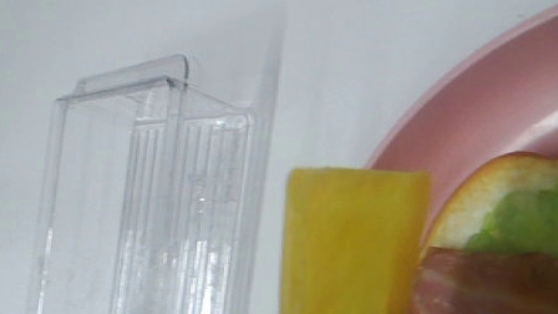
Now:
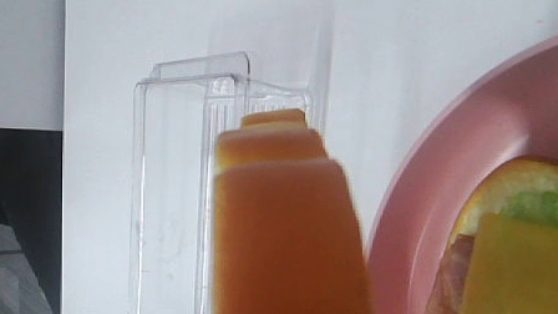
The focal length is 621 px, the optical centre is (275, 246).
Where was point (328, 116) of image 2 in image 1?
[273, 134]
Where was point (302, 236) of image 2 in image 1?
moved
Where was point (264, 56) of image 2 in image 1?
[204, 75]
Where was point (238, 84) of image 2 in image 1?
[173, 91]
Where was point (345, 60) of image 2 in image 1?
[296, 73]
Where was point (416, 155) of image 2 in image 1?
[382, 155]
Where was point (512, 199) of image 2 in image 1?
[499, 202]
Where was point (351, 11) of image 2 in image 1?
[305, 22]
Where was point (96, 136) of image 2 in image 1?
[8, 173]
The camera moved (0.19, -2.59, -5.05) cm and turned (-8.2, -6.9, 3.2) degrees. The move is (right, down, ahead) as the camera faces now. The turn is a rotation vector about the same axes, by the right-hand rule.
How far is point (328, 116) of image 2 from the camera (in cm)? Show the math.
In image 1: (273, 134)
Lens distortion: small
Corrected for the turn = (273, 134) rotated by (8.2, 6.9, -3.2) degrees = (340, 36)
Shift in y = 36 - 116 = -80 px
Pixels from centre = 36 - 246 = -210 px
Depth = (focal length × move down - pixels from centre × move ahead) / shift = (621 × (-2.59) - (-210) × (-5.05)) / (-80) = (-1608.39 - 1060.5) / (-80) = -2668.89 / (-80) = 33.4 cm
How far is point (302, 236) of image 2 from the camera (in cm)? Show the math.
In image 1: it moved, so can't triangulate
Estimated depth ≈ 7.8 cm
